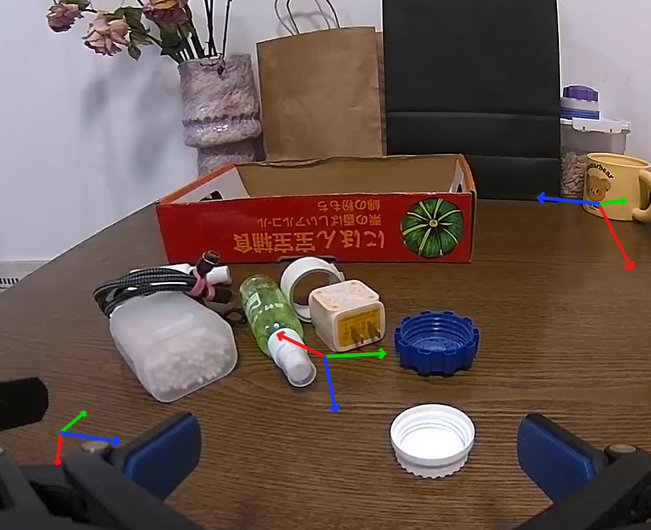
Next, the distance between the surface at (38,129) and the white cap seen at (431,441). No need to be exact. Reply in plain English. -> Somewhere around 1.16 meters.
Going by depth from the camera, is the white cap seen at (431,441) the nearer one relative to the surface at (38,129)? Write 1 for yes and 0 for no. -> 1
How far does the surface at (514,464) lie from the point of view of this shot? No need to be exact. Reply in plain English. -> I'd say 0.21 meters.
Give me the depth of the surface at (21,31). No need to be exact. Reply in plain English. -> It's about 0.91 meters away.
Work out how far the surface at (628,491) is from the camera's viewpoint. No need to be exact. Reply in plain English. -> Its depth is about 0.06 meters.
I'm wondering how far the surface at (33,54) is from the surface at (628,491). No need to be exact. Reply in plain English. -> Just about 1.27 meters.
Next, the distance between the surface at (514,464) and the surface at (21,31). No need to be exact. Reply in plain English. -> Approximately 1.28 meters.
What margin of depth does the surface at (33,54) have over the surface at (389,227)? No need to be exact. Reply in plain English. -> My estimate is 0.47 meters.
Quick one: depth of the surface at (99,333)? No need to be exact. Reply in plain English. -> Approximately 0.39 meters.
